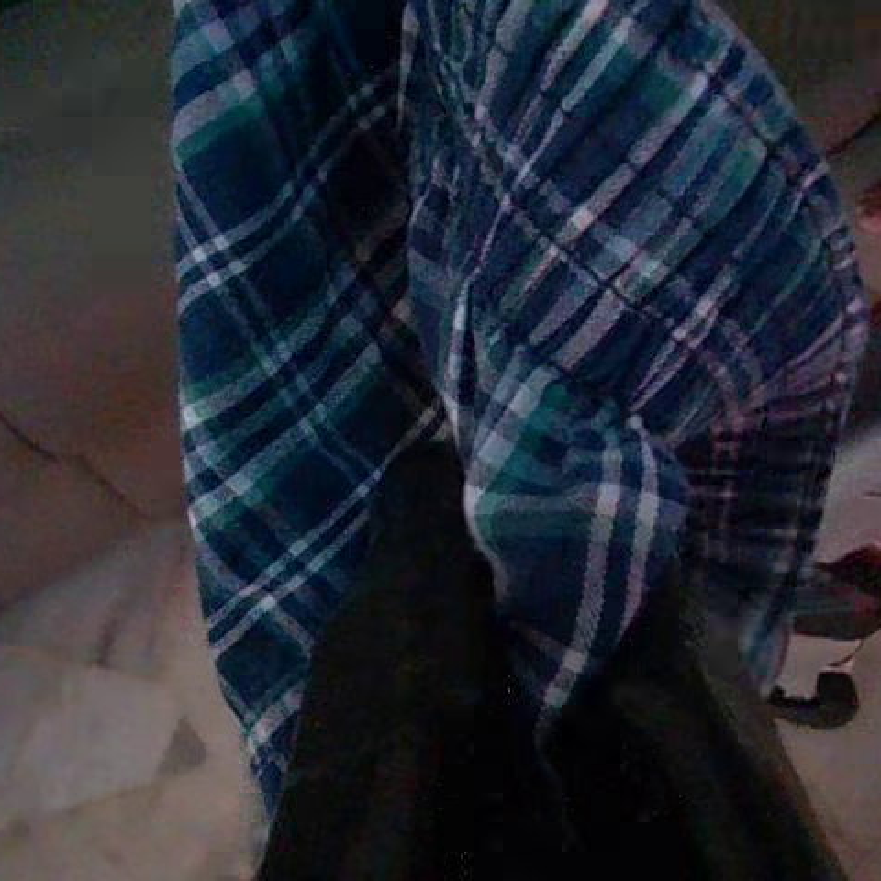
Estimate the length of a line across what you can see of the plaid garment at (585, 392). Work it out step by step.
Physical size: about 8.5 cm
Opposite edges: (181, 406), (849, 384)
Apparent size = sqrt((849 - 181)^2 + (406 - 384)^2) = 668 px
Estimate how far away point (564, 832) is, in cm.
5.8
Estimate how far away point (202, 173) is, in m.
0.094
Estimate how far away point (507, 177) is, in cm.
6.8
